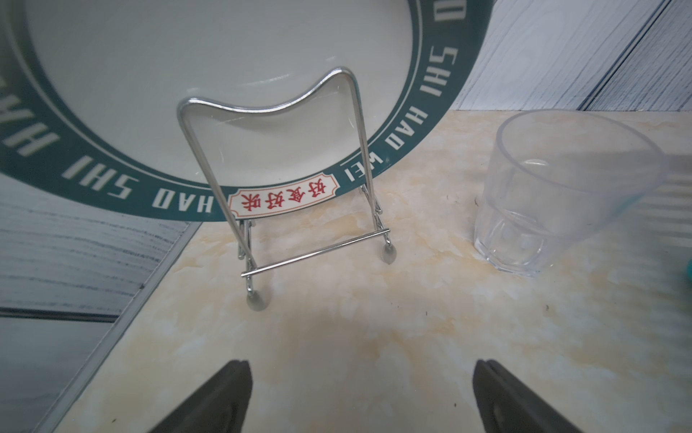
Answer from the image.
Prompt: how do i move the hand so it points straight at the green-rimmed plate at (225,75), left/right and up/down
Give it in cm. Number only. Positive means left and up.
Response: [+5.3, +9.5]

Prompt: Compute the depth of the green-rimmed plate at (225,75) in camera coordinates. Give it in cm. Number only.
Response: 9.9

